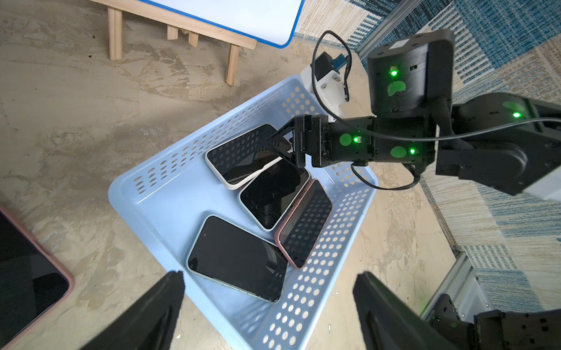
Prompt: How far away along the pointing direction is the pink-cased phone at 59,267 from the gripper fingertips? Give it in cm.
Response: 7.1 centimetres

Prompt: how much do we shift the wrist sideways to center the fingers on the pink-cased phone at 59,267
Give it in cm.
Response: 21.2 centimetres left

